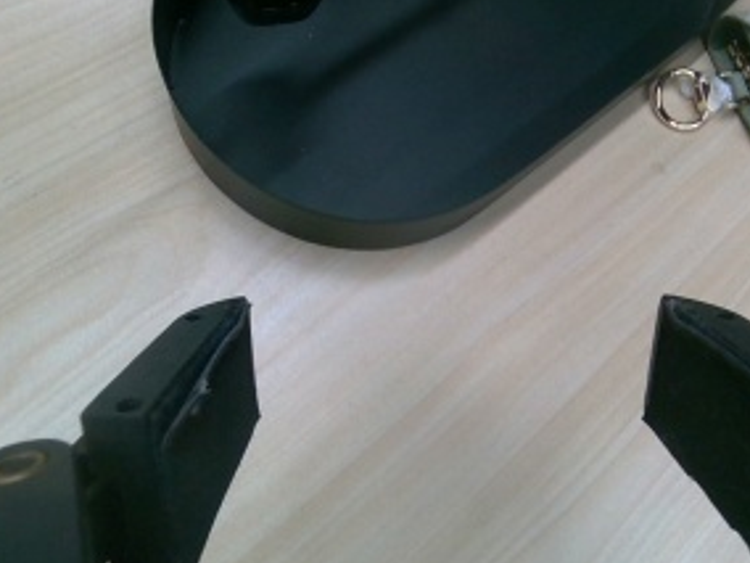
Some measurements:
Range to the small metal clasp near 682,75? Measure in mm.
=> Close to 265 millimeters.
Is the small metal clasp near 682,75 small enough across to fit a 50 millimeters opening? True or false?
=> true
